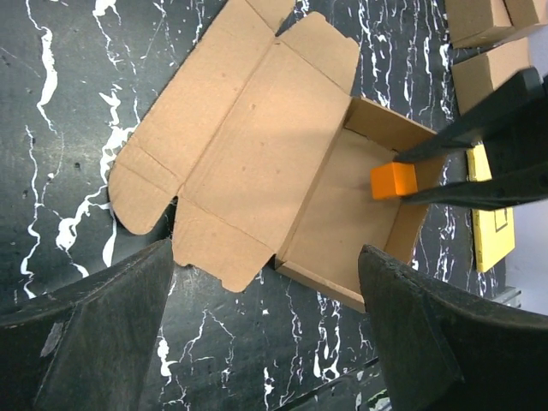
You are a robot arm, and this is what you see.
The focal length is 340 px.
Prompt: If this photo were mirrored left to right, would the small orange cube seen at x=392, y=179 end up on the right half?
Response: no

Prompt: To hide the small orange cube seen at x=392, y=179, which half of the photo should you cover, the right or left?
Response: right

